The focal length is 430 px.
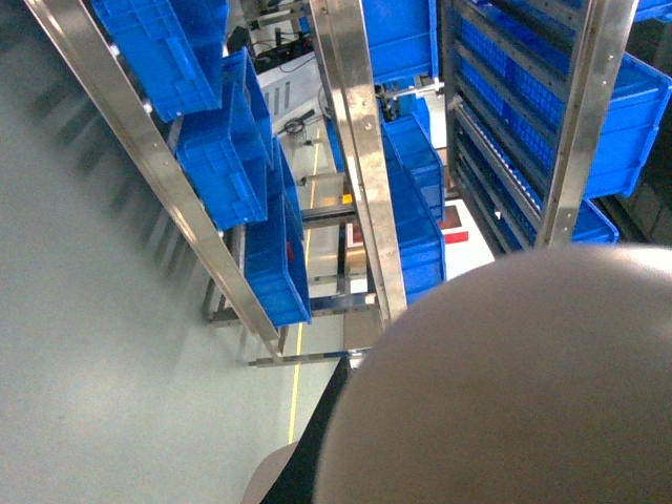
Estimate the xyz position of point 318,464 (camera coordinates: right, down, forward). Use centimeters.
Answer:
(-0.5, 4.0, 8.3)

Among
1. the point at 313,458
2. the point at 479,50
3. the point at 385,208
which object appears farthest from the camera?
the point at 479,50

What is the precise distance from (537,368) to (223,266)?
1.390m

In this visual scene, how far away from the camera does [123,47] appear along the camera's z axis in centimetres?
96.8

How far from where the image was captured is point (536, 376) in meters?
0.063

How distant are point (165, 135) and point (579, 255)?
1238 mm

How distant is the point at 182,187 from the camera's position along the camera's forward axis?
3.756ft

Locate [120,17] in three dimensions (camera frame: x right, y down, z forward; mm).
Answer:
(-498, -542, 924)

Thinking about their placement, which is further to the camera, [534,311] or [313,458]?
[313,458]

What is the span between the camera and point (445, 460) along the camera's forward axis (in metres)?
0.060

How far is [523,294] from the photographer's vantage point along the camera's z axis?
73 mm

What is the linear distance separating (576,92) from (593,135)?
0.146m

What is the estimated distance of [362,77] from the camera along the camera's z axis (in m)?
0.948

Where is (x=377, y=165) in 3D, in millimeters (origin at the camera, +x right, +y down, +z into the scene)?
(83, -261, 1130)

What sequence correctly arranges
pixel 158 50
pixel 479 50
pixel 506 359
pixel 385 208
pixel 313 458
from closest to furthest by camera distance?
pixel 506 359 → pixel 313 458 → pixel 158 50 → pixel 385 208 → pixel 479 50

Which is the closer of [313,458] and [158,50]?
[313,458]

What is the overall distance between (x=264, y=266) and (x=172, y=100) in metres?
0.670

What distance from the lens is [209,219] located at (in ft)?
4.131

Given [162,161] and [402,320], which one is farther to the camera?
[162,161]

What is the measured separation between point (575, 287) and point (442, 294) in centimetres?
2.3

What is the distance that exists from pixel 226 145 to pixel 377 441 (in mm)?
1179

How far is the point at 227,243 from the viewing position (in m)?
1.489

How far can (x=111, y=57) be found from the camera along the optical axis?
34.97 inches
